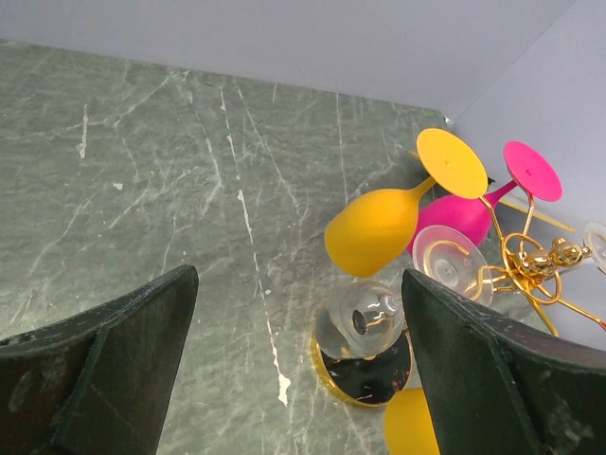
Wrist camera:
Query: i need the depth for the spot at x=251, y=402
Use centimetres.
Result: about 45.1 centimetres
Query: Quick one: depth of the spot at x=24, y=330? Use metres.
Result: about 0.396 metres
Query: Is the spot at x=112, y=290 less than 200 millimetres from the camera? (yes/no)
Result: no
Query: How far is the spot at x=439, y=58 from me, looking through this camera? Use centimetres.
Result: about 80.9 centimetres
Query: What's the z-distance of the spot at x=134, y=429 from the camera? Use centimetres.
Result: about 9.9 centimetres
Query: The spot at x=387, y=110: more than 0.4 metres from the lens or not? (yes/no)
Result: yes
